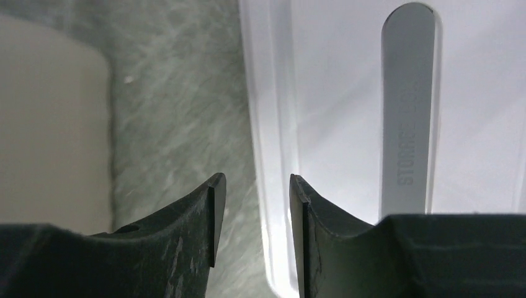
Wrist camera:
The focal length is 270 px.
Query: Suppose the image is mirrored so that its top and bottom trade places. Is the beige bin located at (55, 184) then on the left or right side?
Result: left
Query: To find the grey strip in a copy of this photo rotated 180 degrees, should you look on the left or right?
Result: left
